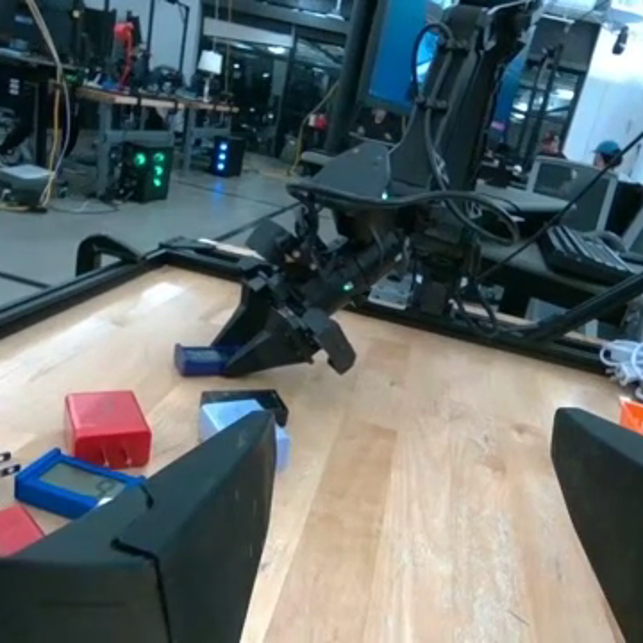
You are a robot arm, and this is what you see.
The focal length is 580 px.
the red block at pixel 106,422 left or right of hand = left
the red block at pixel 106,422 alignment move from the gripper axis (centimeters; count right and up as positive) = (-17.3, -12.8)
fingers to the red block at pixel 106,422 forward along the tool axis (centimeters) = 23.0
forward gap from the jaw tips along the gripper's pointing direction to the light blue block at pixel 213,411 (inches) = 10.5
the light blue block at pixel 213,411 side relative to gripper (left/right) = left
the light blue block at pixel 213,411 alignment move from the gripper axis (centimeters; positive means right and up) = (-11.3, -13.9)
